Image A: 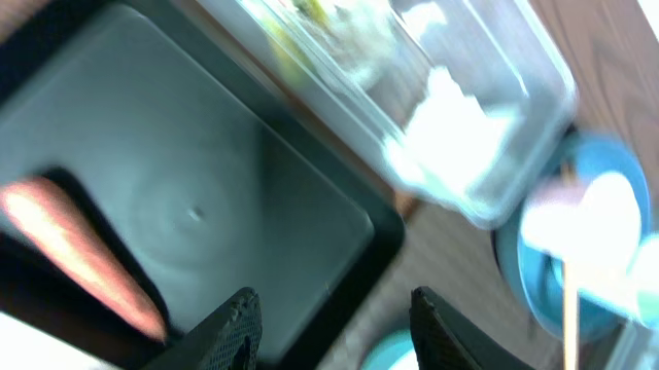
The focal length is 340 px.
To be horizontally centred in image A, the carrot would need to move right.
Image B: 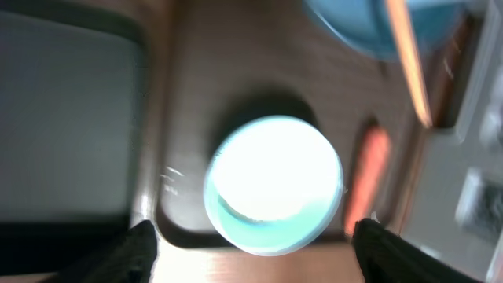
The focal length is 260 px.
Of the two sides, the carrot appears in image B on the right.
